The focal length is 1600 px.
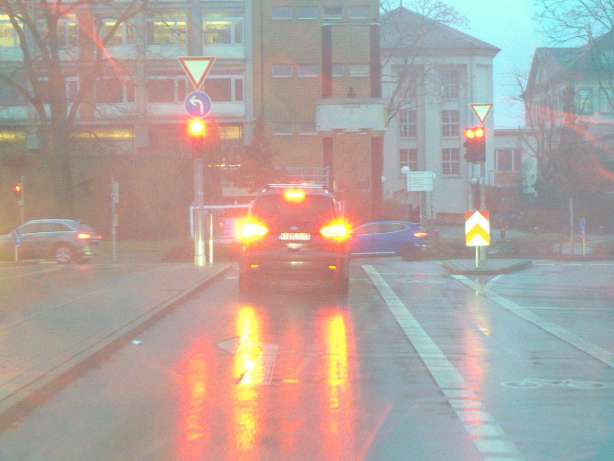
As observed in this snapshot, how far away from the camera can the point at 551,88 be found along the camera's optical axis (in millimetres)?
34449

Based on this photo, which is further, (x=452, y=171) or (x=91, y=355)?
(x=452, y=171)

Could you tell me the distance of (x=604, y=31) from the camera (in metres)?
34.2

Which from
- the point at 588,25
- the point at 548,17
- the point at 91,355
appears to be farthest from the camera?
the point at 548,17

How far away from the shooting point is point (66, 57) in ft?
113

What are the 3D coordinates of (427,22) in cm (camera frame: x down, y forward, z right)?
(-447, 3456, 261)

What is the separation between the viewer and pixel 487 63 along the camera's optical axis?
37553mm

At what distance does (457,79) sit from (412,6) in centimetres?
185

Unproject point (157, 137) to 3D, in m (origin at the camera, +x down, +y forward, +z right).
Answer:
(-2.01, 34.89, -3.26)

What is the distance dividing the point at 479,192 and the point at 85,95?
28.9 ft

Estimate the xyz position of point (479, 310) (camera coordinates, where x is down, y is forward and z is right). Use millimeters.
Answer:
(1729, 34653, 3733)

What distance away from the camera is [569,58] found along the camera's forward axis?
3725 centimetres

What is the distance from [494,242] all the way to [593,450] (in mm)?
4867

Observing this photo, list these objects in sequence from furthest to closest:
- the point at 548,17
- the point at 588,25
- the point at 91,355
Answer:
the point at 548,17 → the point at 588,25 → the point at 91,355

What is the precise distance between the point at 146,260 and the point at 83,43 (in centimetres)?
486

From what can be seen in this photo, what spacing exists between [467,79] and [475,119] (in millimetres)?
867

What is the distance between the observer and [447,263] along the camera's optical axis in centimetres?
3476

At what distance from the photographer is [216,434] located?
34998 mm

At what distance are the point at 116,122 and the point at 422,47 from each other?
6845 millimetres

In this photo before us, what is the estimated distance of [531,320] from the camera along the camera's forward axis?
34.6 metres

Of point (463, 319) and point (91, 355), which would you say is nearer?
point (91, 355)

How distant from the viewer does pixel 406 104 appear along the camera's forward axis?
3478cm
